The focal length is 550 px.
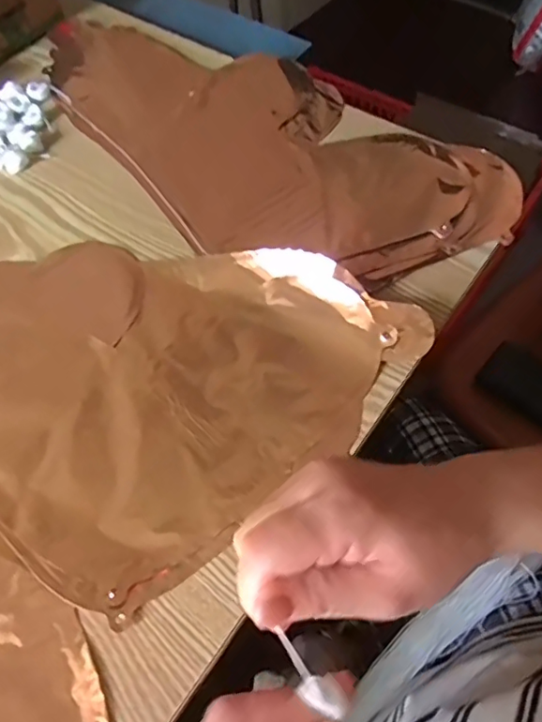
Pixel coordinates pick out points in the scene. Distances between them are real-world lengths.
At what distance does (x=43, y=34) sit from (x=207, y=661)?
2.046 feet

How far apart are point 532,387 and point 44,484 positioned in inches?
24.06

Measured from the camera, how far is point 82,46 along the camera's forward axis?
577 millimetres

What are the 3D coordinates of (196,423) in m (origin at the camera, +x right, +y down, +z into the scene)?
(-0.049, 0.041, 0.364)

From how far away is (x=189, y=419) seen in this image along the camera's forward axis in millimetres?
365

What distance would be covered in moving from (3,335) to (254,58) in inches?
14.43

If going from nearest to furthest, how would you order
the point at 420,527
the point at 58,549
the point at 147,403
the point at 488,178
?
the point at 420,527 → the point at 58,549 → the point at 147,403 → the point at 488,178

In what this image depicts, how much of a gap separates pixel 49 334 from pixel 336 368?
211 millimetres

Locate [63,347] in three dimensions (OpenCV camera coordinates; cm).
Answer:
(-15.0, -1.0, 39.8)

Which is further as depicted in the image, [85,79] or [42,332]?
[85,79]

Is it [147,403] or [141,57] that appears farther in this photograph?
[141,57]

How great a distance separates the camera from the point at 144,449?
0.36 meters

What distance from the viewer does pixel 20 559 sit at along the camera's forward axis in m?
0.32

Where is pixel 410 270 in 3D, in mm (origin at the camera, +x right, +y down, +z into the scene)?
(106, -69, 419)

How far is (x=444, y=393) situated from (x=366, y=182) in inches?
14.44

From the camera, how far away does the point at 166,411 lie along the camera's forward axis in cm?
36.8

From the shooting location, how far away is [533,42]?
1842 mm

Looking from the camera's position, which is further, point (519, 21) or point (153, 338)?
point (519, 21)

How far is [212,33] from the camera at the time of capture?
610 millimetres

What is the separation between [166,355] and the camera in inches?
15.33

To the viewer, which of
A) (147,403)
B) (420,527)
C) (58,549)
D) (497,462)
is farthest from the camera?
(147,403)

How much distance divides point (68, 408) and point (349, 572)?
23.4 centimetres

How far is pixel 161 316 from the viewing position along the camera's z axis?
40.6 centimetres
